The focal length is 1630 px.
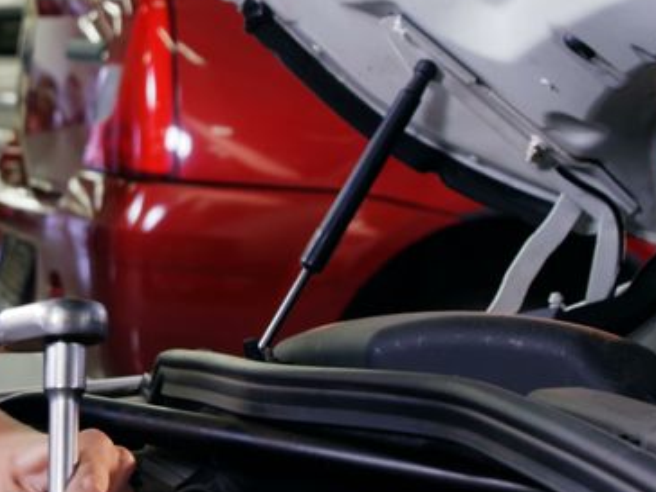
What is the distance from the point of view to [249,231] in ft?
10.0

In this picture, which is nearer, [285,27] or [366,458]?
[366,458]

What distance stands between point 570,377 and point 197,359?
0.40 metres

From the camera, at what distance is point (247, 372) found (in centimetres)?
144

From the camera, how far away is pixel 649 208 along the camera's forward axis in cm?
203

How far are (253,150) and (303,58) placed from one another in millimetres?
1163

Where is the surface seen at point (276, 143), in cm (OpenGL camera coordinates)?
(-10, 19, -310)

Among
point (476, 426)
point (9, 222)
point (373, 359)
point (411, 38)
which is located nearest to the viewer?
point (476, 426)

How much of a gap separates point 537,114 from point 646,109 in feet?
0.38

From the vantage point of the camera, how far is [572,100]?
6.03 feet

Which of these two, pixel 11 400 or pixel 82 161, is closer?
pixel 11 400

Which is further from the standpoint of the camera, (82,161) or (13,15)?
(13,15)

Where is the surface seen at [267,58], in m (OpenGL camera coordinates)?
(-0.11, 0.36, -3.13)

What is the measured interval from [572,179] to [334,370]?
724 millimetres

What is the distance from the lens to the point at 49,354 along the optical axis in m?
1.09

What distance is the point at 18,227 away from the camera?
3.50m

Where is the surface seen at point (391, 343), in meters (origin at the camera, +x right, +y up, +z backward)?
(0.06, -0.09, -1.48)

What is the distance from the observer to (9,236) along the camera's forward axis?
356 cm

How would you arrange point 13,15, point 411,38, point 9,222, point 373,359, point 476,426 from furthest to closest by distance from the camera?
1. point 13,15
2. point 9,222
3. point 411,38
4. point 373,359
5. point 476,426

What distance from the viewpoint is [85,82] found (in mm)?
3322

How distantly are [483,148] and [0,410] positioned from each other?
2.42ft

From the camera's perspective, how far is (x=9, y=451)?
134 centimetres

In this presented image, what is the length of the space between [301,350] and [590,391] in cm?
50
